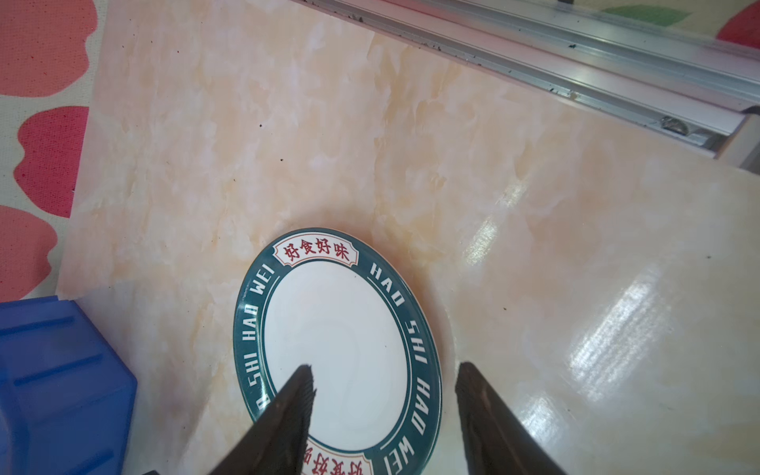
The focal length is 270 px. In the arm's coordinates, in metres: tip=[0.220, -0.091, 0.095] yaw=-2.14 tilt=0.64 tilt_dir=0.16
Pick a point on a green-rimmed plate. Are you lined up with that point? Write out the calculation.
Green-rimmed plate: at (328, 310)
Going straight down, the gripper lands at: (439, 311)
Gap right in the picture ≈ -0.084 m
Gap up in the picture ≈ -0.010 m
Picture right, in the arm's axes = (cos(yaw), sin(yaw)) = (cos(-2.14), sin(-2.14)) = (-0.539, -0.842)
Picture up, in the arm's axes = (-sin(yaw), cos(yaw)) = (0.842, -0.539)
Move = gap right × picture right + gap up × picture up = -0.084 × (-0.539, -0.842) + (-0.010) × (0.842, -0.539) = (0.037, 0.076) m
Goal = tip + move = (0.220, -0.091) + (0.037, 0.076) = (0.257, -0.015) m
Length of the move = √(0.037² + 0.076²) = 0.085 m
Lined up (within 0.02 m)? 0.085 ≥ 0.02, so no
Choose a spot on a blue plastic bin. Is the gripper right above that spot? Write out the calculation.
Blue plastic bin: at (67, 383)
Going straight down, the gripper lands at: (439, 311)
Gap right in the picture ≈ -0.413 m
Gap up in the picture ≈ -0.117 m
Picture right, in the arm's axes = (cos(yaw), sin(yaw)) = (cos(-2.14), sin(-2.14)) = (-0.539, -0.842)
Picture up, in the arm's axes = (-sin(yaw), cos(yaw)) = (0.842, -0.539)
Move = gap right × picture right + gap up × picture up = -0.413 × (-0.539, -0.842) + (-0.117) × (0.842, -0.539) = (0.124, 0.411) m
Goal = tip + move = (0.220, -0.091) + (0.124, 0.411) = (0.344, 0.320) m
Length of the move = √(0.124² + 0.411²) = 0.429 m
Lined up (within 0.02 m)? 0.429 ≥ 0.02, so no
